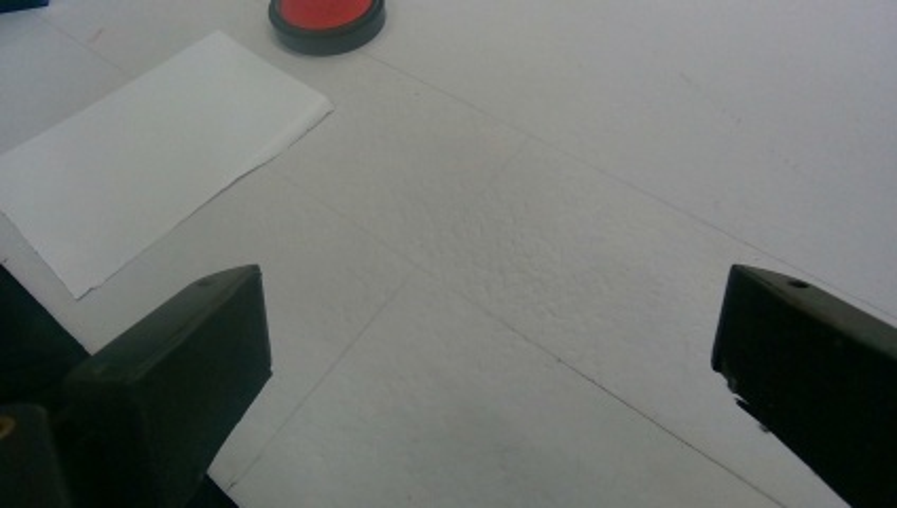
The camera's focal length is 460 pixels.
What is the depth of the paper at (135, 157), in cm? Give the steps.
Actual span ~ 14.6 cm
Opposite edges: (26, 238), (265, 63)
Span in the image = sqrt((265 - 26)**2 + (238 - 63)**2) = 296 px
Distance from the camera = focal length * actual span / span in the image = 460 * 14.6 / 296 = 22.7 cm
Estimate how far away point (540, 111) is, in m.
0.240
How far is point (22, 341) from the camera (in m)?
0.186
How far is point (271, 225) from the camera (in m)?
0.210
